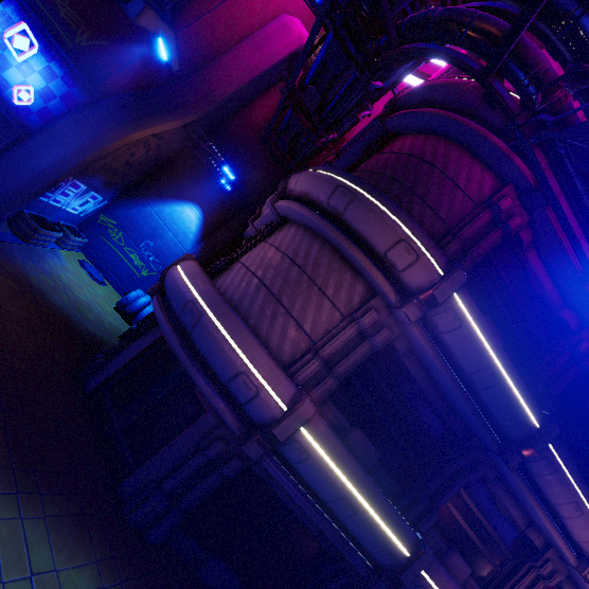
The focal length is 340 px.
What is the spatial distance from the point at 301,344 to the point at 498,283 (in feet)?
20.0

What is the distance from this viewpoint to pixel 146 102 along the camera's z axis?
13571mm

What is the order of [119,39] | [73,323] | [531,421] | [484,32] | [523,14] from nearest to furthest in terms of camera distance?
[523,14] < [484,32] < [531,421] < [73,323] < [119,39]

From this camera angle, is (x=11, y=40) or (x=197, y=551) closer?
(x=197, y=551)

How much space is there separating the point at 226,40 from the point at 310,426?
18.3m

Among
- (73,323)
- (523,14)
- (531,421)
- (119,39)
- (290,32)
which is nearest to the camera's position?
(523,14)

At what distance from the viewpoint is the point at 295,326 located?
27.6 feet

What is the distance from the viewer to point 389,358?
30.2 ft

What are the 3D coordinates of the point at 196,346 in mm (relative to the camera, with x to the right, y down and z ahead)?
(-2255, 1210, 7683)

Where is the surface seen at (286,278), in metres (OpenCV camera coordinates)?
(-0.22, -0.41, 8.80)

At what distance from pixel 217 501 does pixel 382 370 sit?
537 cm

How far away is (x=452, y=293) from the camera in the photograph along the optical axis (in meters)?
7.98

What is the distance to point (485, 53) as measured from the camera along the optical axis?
25.4ft

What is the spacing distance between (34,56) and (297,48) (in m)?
11.2

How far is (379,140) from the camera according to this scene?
37.2ft

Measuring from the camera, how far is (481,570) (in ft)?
34.7

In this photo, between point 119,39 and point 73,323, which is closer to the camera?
point 73,323

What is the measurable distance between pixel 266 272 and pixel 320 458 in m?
4.69

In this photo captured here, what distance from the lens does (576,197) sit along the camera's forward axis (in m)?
8.22

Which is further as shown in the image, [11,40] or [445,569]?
[11,40]

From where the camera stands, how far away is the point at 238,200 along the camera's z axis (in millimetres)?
20522

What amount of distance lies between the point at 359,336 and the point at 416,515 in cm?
527

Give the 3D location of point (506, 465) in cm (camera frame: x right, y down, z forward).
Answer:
(558, 451, 902)
